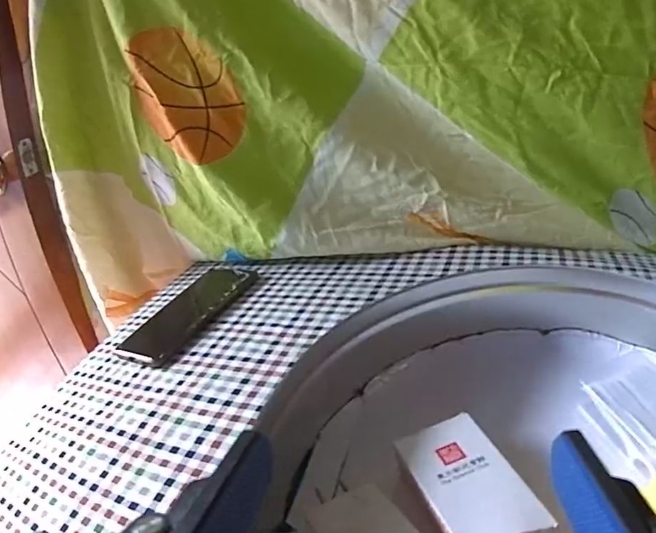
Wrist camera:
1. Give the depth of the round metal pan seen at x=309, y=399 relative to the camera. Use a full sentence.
The z-distance from the camera to the round metal pan seen at x=309, y=399 is 20.7 cm.
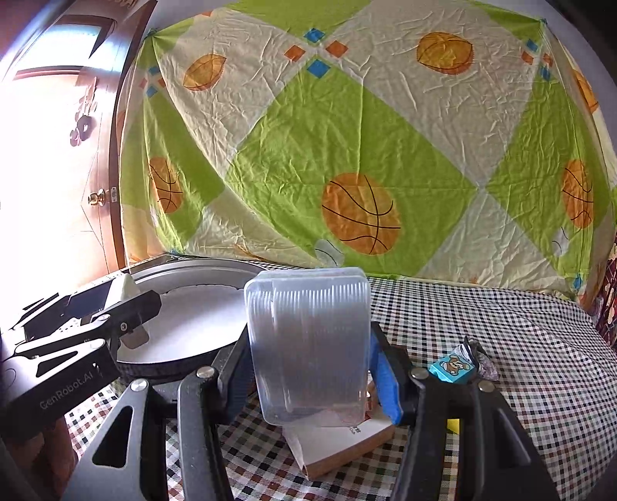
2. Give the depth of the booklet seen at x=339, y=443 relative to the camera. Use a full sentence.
The z-distance from the camera to the booklet seen at x=339, y=443 is 12.6 cm.
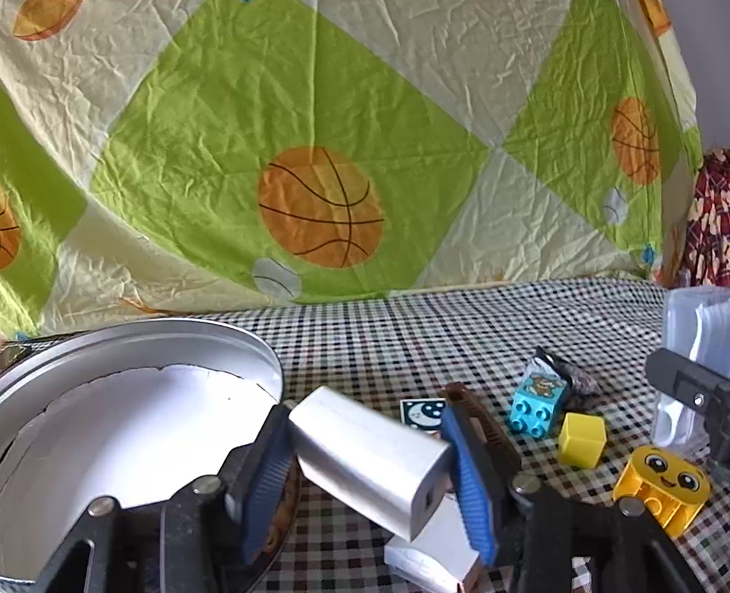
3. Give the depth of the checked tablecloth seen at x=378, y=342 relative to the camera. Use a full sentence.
The z-distance from the camera to the checked tablecloth seen at x=378, y=342 is 39.1 cm.
